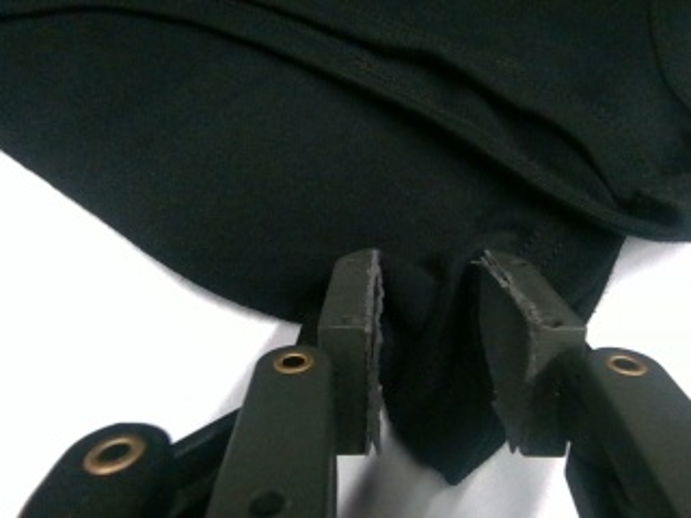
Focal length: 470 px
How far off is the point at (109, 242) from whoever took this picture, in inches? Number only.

4.9

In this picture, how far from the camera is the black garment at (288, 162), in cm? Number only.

12.2

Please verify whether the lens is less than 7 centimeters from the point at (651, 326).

No

